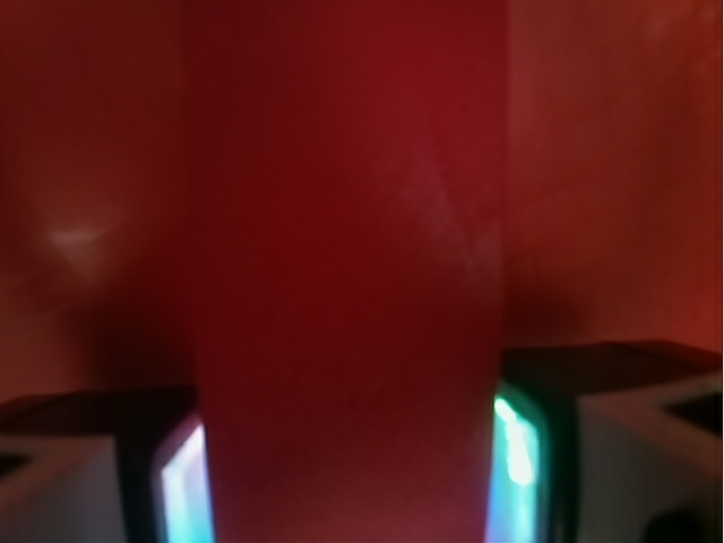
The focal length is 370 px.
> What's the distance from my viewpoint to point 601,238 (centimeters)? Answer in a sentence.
I'd estimate 7.8 cm.
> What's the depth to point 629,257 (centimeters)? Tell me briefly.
Roughly 8.0 cm.
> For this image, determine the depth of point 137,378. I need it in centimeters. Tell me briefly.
Estimated at 7.9 cm.
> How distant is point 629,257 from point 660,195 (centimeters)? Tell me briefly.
1.5 cm or so.
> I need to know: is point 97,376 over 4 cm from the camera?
Yep
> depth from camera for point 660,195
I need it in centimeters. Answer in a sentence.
It's roughly 7.5 cm from the lens.
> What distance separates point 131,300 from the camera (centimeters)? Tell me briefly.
7.3 cm, roughly.
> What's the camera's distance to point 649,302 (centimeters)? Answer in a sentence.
It's 8.6 cm away.
